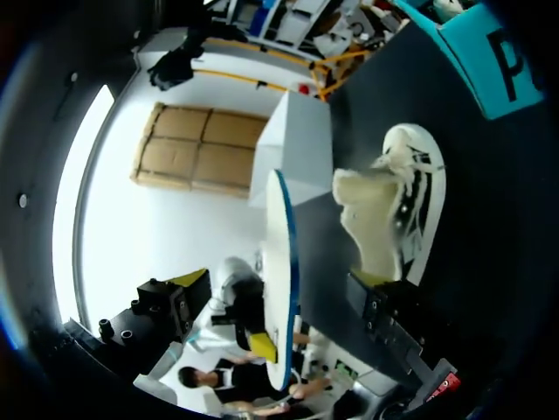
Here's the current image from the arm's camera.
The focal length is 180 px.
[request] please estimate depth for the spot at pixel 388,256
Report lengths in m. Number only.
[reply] 0.235
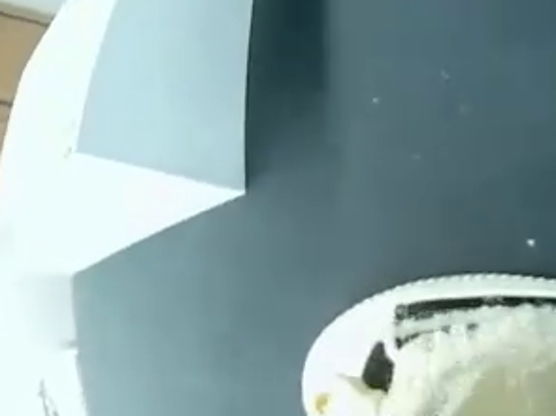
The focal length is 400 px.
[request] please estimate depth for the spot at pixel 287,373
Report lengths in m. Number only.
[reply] 0.257
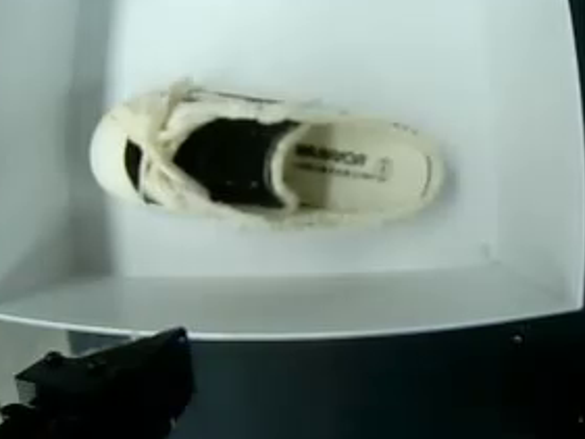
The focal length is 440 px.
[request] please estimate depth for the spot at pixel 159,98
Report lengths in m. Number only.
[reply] 0.272
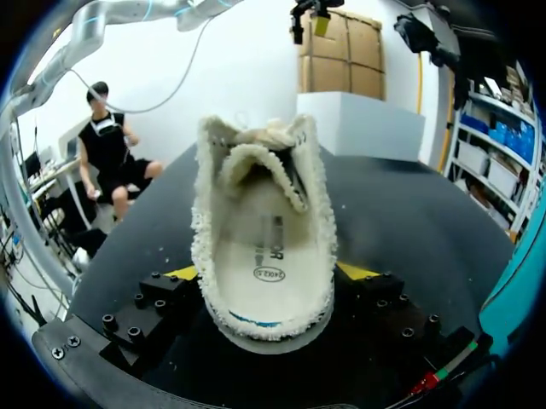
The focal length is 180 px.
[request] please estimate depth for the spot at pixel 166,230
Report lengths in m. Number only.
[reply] 0.164
